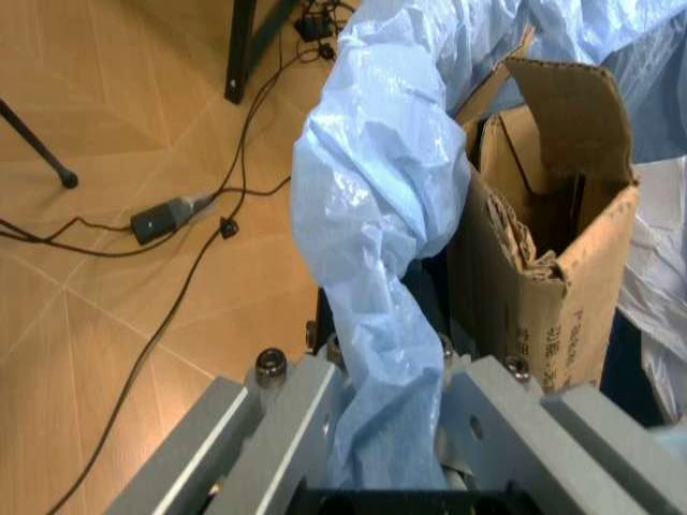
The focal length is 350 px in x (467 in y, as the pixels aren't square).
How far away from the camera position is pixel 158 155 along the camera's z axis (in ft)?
3.153

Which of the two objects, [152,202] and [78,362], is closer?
[78,362]

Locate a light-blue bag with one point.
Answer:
[365,237]

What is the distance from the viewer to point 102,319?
29.19 inches

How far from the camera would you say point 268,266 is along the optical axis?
36.99 inches

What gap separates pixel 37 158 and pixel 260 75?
2.252 feet

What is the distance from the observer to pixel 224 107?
112.5 centimetres

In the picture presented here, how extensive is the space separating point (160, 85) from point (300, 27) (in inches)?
25.00

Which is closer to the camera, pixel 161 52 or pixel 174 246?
pixel 174 246

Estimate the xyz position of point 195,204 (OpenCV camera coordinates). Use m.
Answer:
(-0.388, -0.111, 0.922)

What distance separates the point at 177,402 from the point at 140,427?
7.4cm

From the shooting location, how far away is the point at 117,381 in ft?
2.311

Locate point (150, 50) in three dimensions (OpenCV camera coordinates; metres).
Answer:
(-0.618, -0.507, 1.114)

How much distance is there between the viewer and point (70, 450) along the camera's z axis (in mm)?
634

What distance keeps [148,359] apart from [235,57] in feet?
2.277

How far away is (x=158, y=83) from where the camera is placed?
107.0cm

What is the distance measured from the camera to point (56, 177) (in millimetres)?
834

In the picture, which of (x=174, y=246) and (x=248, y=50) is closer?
(x=174, y=246)
